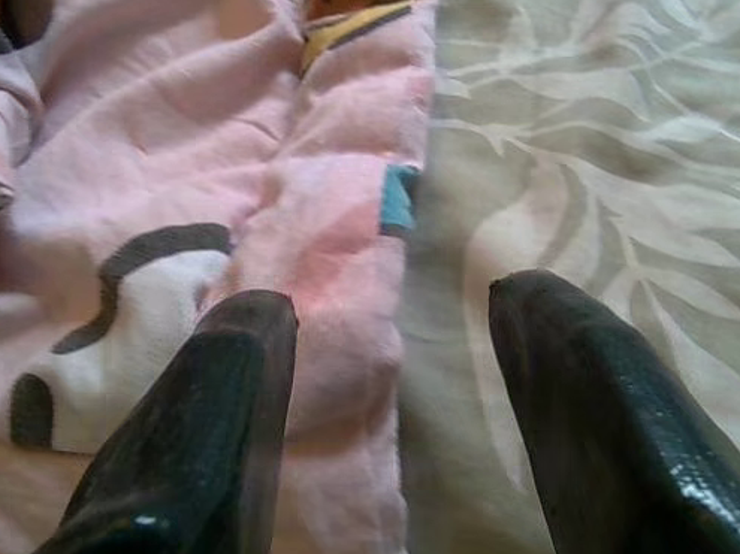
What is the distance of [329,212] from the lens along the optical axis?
0.147m

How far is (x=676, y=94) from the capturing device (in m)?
0.178

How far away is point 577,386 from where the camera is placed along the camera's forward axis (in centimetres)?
6.9

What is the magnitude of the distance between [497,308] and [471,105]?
94mm

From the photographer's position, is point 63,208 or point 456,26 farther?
point 456,26

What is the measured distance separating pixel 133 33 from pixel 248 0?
0.042 m

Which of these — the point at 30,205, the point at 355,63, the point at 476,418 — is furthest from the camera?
the point at 355,63

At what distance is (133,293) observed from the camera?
14.9cm

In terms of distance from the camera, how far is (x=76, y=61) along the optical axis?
206 millimetres

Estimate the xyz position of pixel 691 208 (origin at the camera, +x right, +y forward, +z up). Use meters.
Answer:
(0.087, 0.159, 0.019)

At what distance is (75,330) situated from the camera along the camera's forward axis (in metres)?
0.154

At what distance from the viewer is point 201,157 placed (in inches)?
7.37

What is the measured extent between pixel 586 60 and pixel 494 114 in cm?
3.8

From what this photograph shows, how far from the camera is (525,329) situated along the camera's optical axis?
9.3 cm

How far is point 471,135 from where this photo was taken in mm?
180

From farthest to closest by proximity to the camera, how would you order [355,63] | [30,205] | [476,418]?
1. [355,63]
2. [30,205]
3. [476,418]

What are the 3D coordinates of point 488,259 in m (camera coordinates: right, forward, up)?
(0.031, 0.159, 0.005)

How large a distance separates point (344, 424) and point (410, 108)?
9.7 cm

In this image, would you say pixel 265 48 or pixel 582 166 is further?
pixel 265 48

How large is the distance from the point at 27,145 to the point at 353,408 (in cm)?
14.3

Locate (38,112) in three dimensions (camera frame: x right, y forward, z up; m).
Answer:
(-0.111, 0.202, 0.055)

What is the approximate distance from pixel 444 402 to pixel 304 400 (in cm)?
3.7
